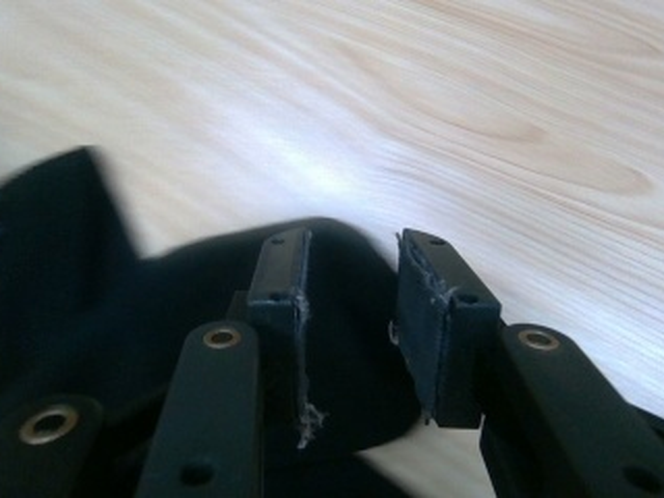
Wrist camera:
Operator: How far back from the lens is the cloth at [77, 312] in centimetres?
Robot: 16.8 cm
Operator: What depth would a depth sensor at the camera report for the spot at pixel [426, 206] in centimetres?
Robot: 17.8 cm
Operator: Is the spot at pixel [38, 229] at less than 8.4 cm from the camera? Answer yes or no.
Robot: no
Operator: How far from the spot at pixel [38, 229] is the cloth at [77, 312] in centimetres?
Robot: 3.8 cm
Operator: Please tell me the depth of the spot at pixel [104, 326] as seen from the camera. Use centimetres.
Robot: 16.5 cm
